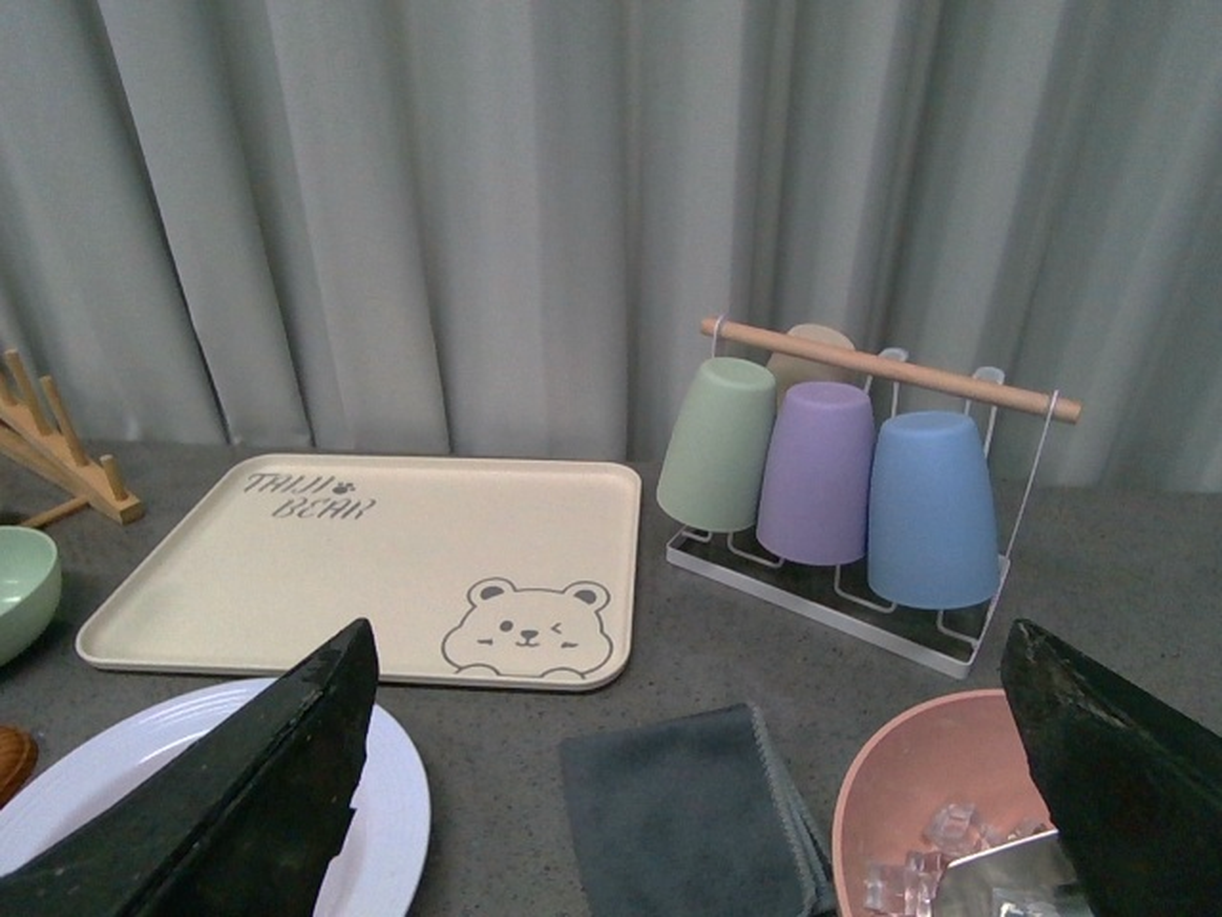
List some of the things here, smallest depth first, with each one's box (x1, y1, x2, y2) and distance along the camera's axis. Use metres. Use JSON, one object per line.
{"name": "white plate", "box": [0, 678, 430, 917], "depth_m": 0.361}
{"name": "dark gray cloth", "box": [559, 703, 834, 917], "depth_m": 0.401}
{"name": "brown wooden object", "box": [0, 726, 38, 806], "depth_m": 0.445}
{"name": "plastic cup", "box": [867, 411, 1001, 609], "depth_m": 0.455}
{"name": "plastic cup", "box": [756, 382, 874, 565], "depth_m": 0.489}
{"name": "cup drying rack", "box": [666, 315, 1081, 680], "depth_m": 0.515}
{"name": "plastic cup", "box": [657, 357, 775, 533], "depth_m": 0.527}
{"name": "plastic cup", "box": [766, 323, 855, 407], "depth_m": 0.545}
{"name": "green bowl", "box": [0, 525, 61, 665], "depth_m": 0.554}
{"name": "beige bear tray", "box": [76, 455, 642, 692], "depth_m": 0.591}
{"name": "wooden dish rack", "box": [0, 350, 143, 527], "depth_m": 0.682}

